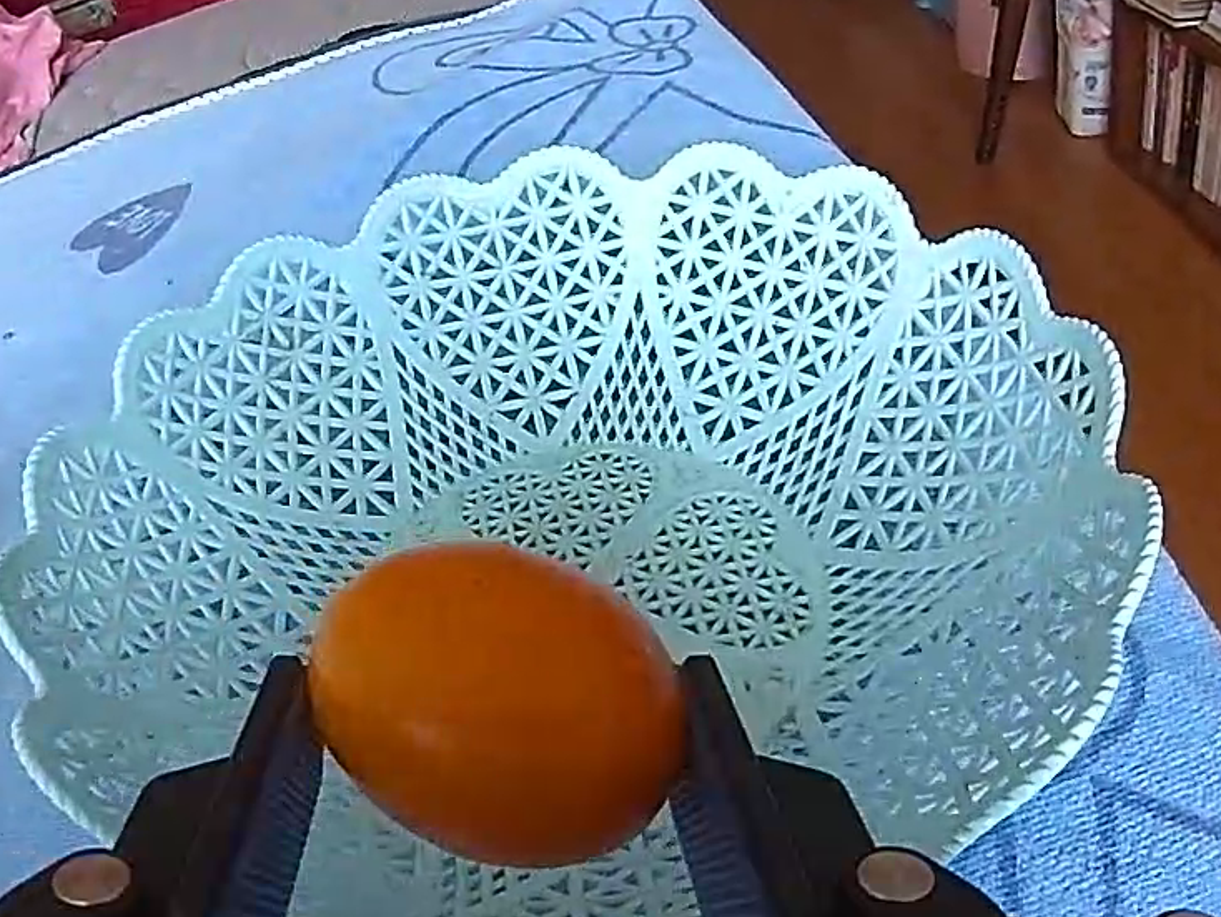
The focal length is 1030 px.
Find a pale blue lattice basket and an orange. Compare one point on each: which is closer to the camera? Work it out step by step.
Pale blue lattice basket: pixel (832, 440), depth ~ 22.9 cm
Orange: pixel (491, 694), depth ~ 10.2 cm
Compare the depths: 10.2 < 22.9
Closer: orange
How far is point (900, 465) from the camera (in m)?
0.213
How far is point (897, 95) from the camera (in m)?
1.888
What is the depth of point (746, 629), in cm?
20.4
